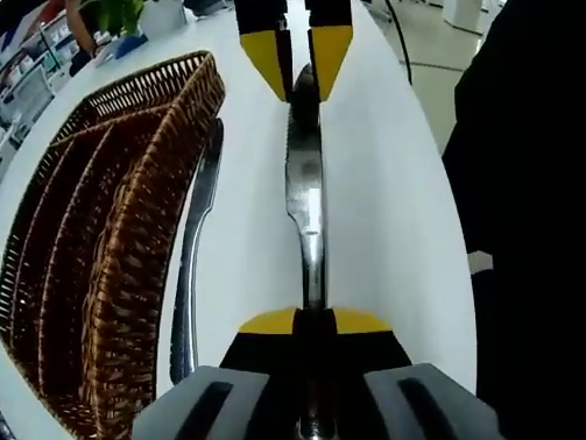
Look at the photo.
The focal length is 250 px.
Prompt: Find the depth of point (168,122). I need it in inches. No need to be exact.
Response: 6

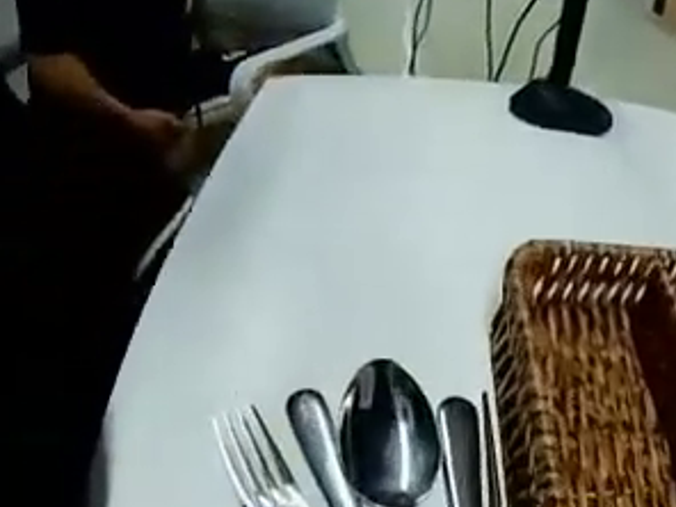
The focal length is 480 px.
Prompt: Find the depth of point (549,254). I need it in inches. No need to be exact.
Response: 9

